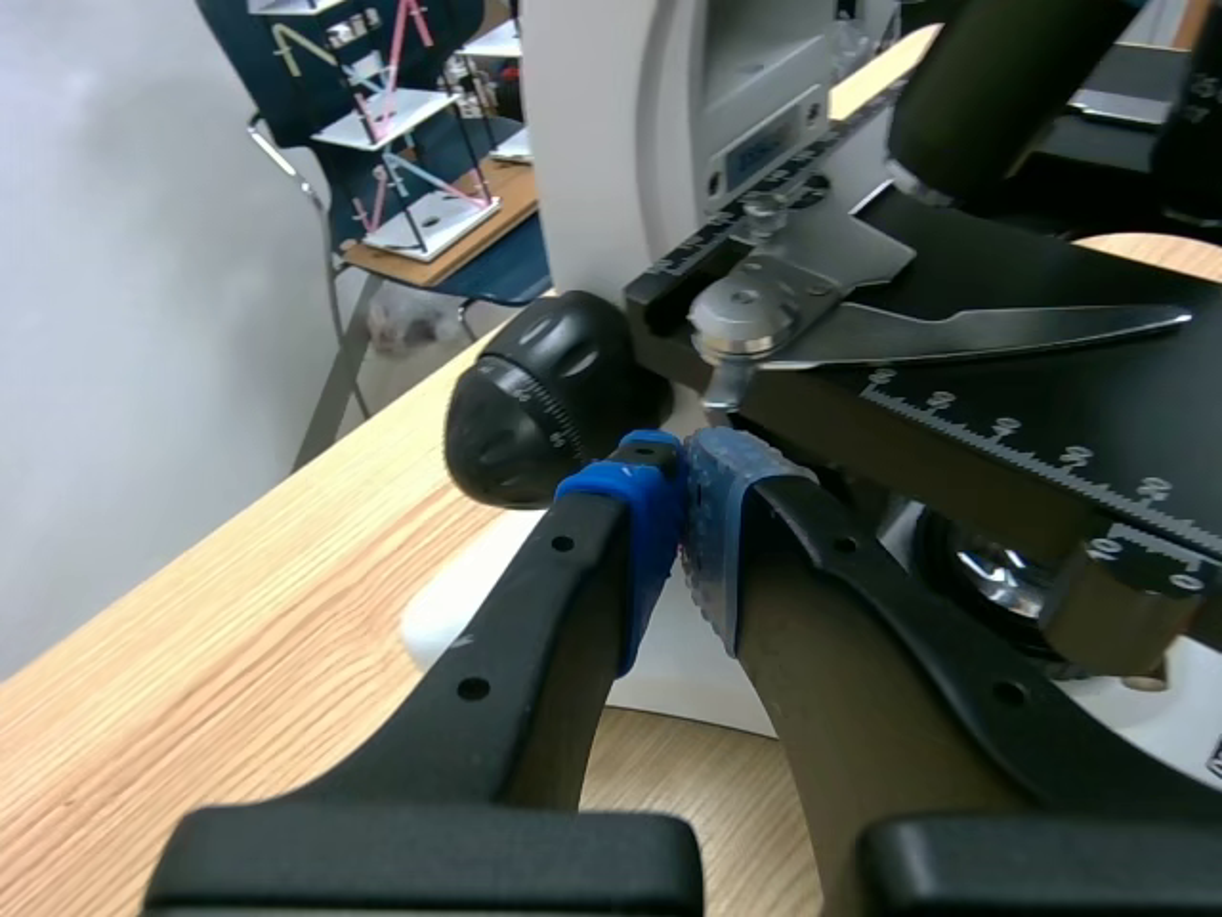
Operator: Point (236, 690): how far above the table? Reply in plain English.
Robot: Measured up from the table, point (236, 690) is at 0.0 in.
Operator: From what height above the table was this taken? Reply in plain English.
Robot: The lens's height over the table is 10.5 in.
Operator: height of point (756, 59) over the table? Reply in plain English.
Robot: Measured up from the table, point (756, 59) is at 7.9 in.
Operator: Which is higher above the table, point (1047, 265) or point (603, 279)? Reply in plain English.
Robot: The one that's higher is point (1047, 265).
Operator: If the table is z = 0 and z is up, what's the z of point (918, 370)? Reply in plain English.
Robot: Measured up from the table, point (918, 370) is at 7.2 in.
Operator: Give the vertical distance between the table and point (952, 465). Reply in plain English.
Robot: Point (952, 465) is 7.0 in above the table.
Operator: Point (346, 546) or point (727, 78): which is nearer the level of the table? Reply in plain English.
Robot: The one that's lower is point (346, 546).
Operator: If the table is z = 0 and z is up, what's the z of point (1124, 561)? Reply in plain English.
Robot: Relative to the table, the height of point (1124, 561) is 7.1 in.
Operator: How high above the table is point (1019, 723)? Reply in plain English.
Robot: Measured up from the table, point (1019, 723) is at 7.9 in.
